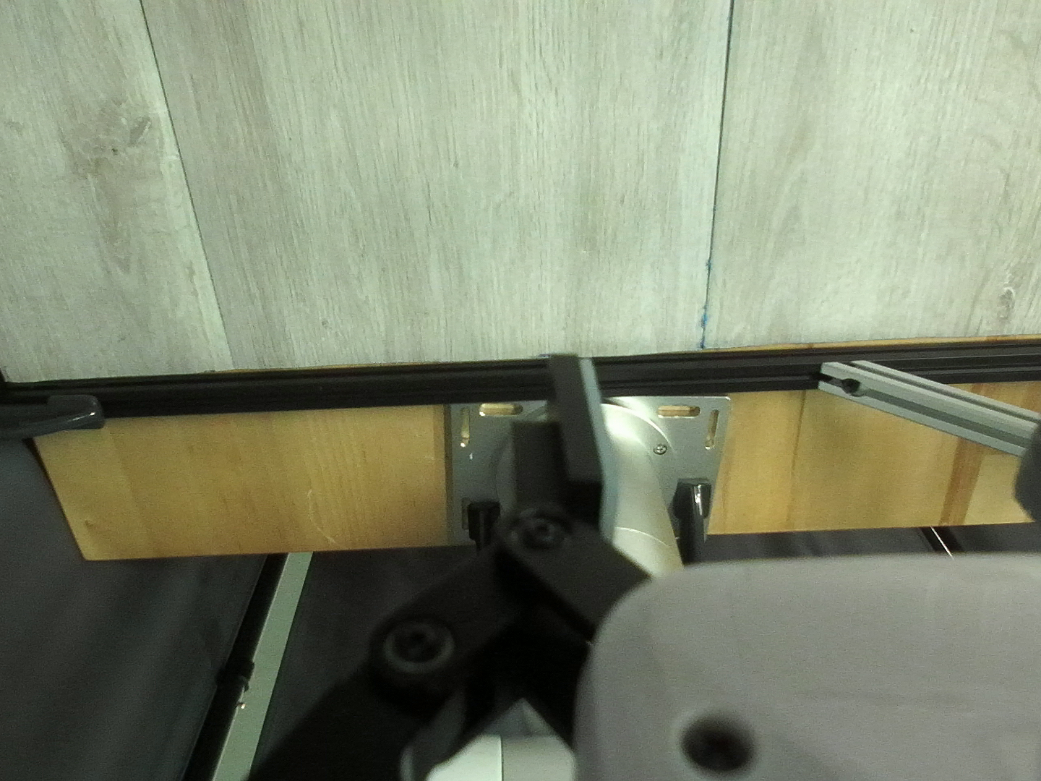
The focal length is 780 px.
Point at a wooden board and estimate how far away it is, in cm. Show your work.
Location: (448, 150)
Edge pixels: (191, 184), (713, 184)
Span in pixels = 713 - 191 = 522 px
Physical span: about 30.4 cm
Distance from the camera = focal length * physical span / span in pixels = 780 * 30.4 / 522 = 45.4 cm
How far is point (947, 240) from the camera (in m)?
0.466
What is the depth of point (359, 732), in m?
0.090
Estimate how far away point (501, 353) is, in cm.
50.9
